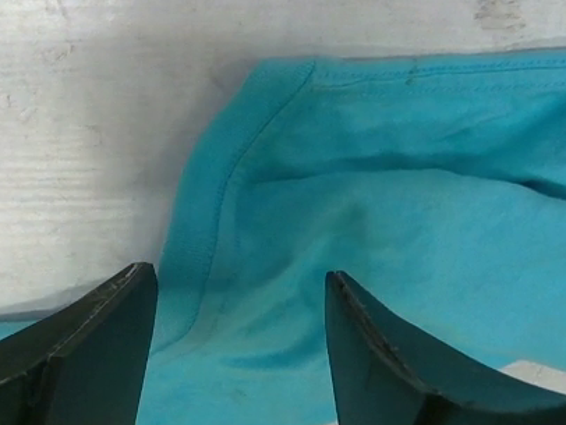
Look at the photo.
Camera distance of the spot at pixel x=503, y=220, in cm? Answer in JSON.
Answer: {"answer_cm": 18.1}
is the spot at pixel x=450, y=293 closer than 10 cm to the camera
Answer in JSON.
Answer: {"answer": false}
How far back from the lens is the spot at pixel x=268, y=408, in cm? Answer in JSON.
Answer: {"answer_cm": 21.5}
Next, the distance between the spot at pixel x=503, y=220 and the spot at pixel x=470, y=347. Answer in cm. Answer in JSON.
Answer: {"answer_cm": 5.6}
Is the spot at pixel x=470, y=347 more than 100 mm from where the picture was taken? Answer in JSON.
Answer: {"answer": true}
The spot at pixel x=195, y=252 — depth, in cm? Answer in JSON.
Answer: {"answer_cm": 17.9}
